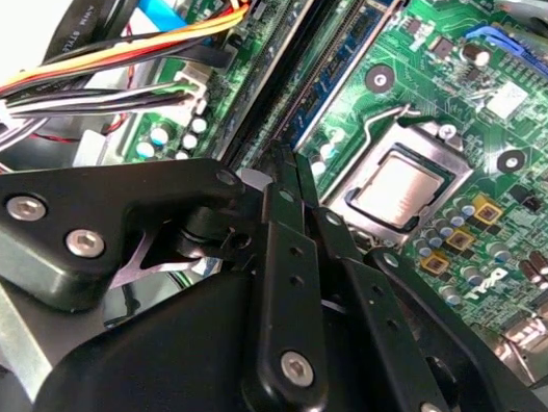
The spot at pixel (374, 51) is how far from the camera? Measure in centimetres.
16.4
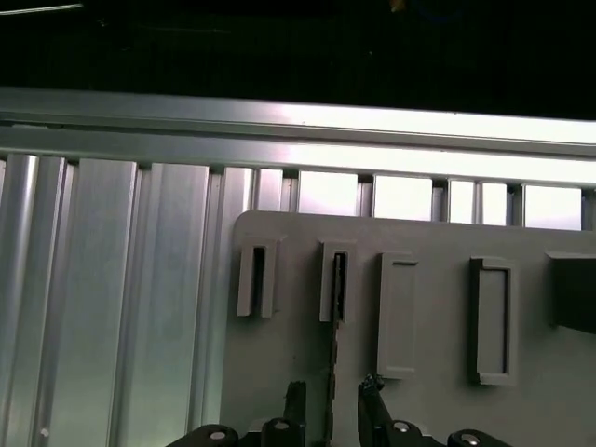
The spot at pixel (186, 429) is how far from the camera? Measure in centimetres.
18.3
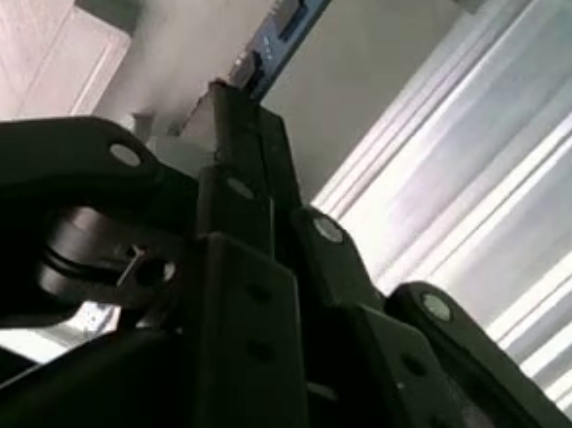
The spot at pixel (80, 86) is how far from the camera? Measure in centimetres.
19.9
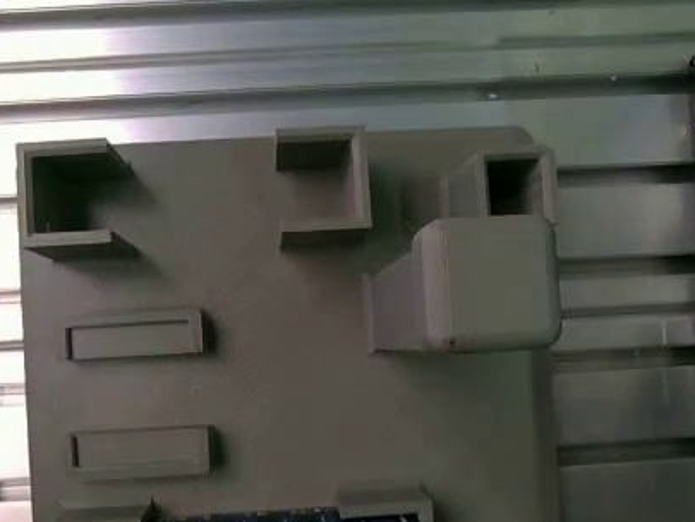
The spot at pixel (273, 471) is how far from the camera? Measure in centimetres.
27.0
